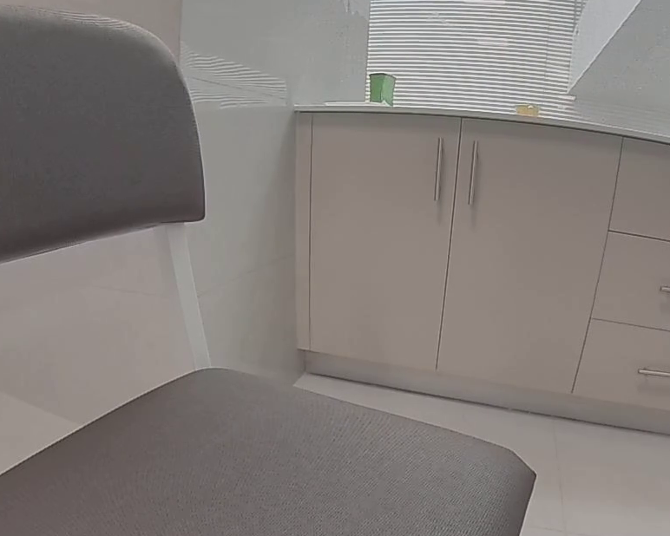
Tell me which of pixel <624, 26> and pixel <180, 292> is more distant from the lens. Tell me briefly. Pixel <624, 26> is more distant.
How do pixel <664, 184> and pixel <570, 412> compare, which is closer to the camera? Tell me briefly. Pixel <664, 184> is closer to the camera.
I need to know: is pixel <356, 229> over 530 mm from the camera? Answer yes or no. yes
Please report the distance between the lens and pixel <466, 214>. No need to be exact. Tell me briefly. Roughly 1069 mm.
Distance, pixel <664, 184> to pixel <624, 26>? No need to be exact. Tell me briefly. That's roughly 767 mm.
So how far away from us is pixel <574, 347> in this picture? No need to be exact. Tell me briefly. It's roughly 1036 mm from the lens.
